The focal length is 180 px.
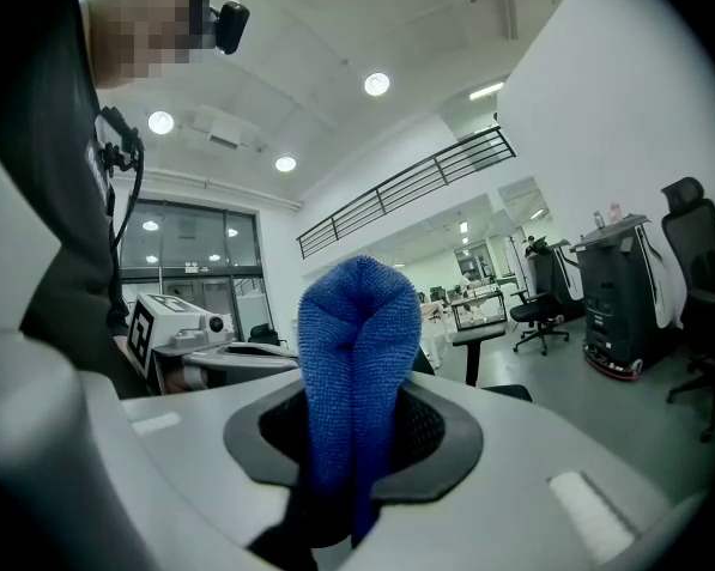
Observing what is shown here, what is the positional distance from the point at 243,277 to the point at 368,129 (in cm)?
525.3

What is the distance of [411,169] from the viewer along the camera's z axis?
3.614 meters

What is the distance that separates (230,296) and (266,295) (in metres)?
1.019

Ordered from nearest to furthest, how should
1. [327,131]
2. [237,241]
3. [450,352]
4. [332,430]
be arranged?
[332,430] < [450,352] < [327,131] < [237,241]

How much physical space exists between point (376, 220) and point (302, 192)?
333.9 cm

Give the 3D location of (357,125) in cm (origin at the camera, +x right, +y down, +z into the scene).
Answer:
(1.2, -434.8, 389.4)

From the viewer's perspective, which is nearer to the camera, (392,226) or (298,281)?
(392,226)

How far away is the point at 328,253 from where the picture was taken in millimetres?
5106

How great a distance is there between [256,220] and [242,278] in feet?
6.255

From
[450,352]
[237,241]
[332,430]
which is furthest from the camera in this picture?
[237,241]

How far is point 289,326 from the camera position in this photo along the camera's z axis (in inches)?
195.12

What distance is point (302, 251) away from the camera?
585.0 centimetres

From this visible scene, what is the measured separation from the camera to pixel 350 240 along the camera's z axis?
15.237ft

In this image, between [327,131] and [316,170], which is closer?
[327,131]

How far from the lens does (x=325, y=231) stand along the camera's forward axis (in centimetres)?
523.4

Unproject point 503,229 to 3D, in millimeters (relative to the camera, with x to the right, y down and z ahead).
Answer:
(2176, -815, 2192)

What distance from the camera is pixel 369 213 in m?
4.357

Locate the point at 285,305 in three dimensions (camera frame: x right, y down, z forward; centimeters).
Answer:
(-208.8, 60.3, 504.3)

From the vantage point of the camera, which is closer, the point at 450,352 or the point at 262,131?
the point at 450,352

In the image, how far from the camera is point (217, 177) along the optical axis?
3607mm

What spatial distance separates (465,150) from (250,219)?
6100 millimetres

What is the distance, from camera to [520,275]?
2488 millimetres

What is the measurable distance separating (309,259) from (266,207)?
2212 mm
